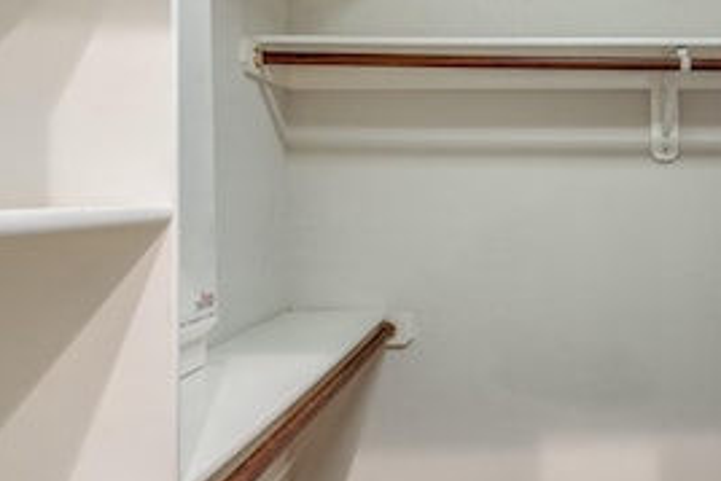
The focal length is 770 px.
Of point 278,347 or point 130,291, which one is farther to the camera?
point 278,347

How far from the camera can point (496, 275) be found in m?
2.08

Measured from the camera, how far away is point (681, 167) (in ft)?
6.45

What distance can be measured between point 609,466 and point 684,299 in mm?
501

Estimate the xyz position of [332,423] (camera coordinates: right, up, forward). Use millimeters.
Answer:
(-54, -483, 2163)

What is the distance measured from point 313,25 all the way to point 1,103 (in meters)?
1.34

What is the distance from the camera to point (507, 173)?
2.06 meters

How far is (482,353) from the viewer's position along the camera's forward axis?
210 centimetres

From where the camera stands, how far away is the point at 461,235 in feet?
6.88

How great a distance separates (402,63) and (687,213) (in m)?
0.86

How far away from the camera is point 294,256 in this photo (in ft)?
7.16

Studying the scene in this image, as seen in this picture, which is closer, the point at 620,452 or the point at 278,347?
the point at 278,347

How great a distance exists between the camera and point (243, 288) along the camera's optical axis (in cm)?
189

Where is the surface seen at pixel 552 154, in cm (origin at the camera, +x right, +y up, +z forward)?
(52, 23, 203)

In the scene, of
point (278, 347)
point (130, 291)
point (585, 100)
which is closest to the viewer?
point (130, 291)

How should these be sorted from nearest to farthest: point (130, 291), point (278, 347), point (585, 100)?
point (130, 291), point (278, 347), point (585, 100)

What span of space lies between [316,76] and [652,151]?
0.91 meters

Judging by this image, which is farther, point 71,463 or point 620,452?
point 620,452

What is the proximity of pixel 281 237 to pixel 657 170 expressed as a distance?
3.33 ft

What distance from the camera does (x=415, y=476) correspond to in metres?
2.16

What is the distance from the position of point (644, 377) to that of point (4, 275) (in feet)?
5.27

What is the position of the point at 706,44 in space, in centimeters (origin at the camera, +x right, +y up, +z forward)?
(78, 45, 162)

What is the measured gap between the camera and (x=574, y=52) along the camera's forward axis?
196cm
